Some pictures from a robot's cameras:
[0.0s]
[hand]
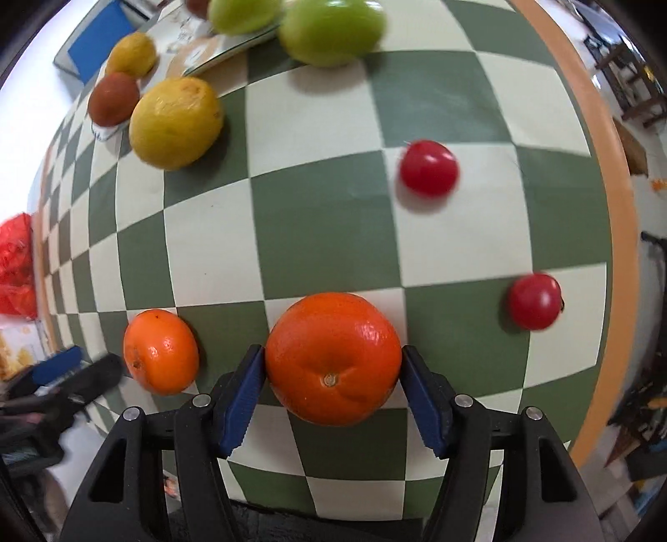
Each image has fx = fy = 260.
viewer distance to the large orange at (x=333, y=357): 8.9 cm.
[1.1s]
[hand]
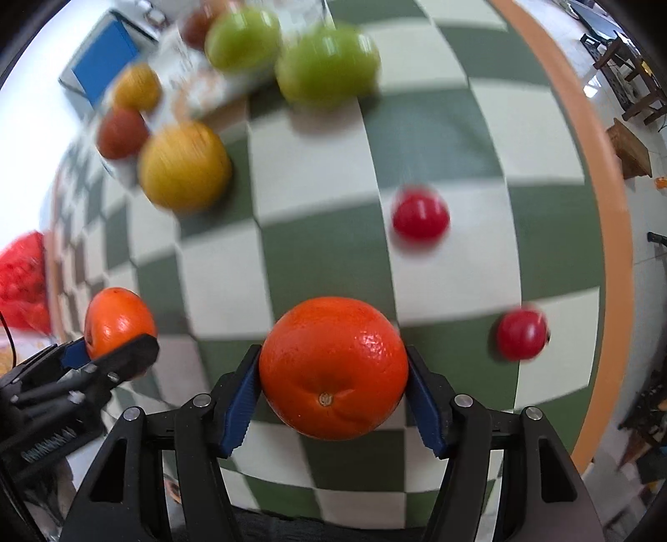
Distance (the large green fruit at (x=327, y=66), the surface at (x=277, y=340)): 13.7 cm.
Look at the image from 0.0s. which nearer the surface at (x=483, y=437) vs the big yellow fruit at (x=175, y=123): The surface at (x=483, y=437).
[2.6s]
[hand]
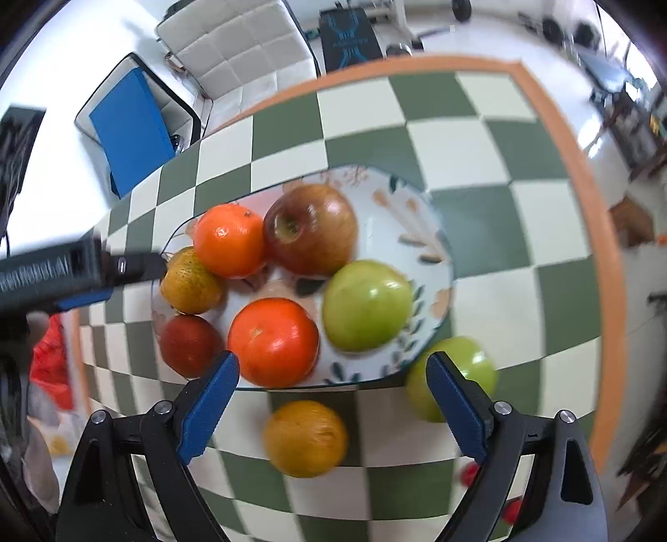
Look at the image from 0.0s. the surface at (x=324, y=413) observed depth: 9.0 cm.
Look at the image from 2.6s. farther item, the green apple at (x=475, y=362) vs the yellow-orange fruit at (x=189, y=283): The yellow-orange fruit.
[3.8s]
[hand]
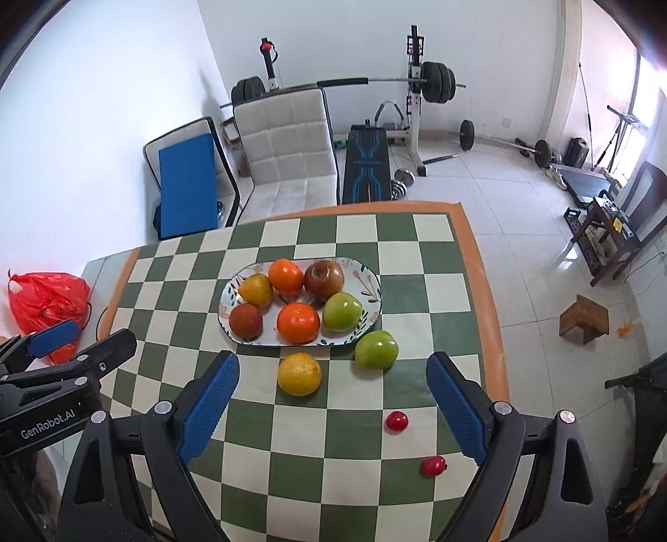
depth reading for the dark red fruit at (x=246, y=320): 36.6 cm.
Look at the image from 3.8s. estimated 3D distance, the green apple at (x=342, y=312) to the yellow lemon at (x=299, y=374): 10.4 cm.
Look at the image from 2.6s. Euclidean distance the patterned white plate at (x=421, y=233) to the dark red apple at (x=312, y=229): 7.8 cm.
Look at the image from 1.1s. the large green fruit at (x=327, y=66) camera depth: 10.0 cm.
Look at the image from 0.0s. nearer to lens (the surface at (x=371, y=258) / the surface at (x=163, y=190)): The surface at (x=371, y=258).
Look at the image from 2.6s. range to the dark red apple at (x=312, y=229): 14.4 cm.
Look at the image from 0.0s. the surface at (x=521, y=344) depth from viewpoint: 11.9 cm.
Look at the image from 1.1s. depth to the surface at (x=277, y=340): 9.7 cm.
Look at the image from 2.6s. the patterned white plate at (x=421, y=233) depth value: 16.9 cm.
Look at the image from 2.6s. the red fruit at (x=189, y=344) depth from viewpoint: 17.0 cm.
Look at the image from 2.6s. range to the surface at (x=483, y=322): 16.9 cm.
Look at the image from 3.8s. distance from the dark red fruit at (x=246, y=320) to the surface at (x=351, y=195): 125.1 cm.
